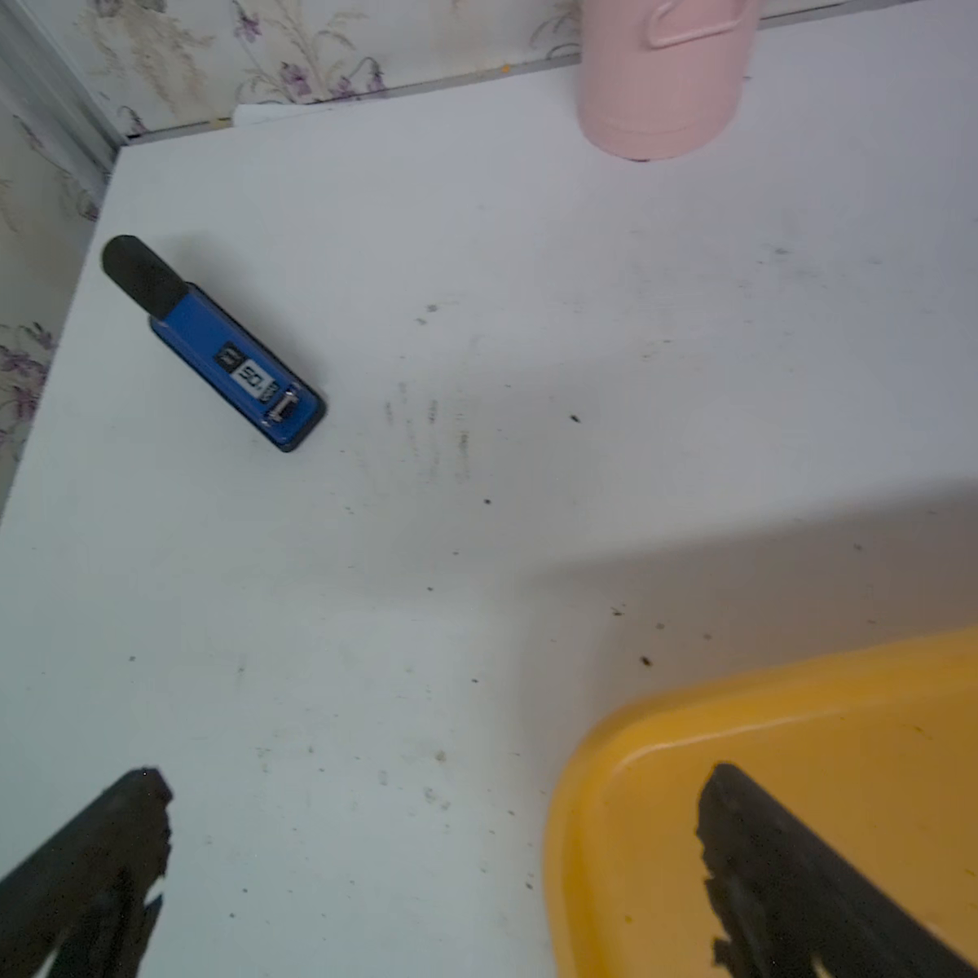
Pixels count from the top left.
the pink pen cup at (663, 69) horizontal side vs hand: right
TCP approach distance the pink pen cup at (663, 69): 271 mm
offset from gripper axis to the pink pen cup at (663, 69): 116 mm to the right, 137 mm up
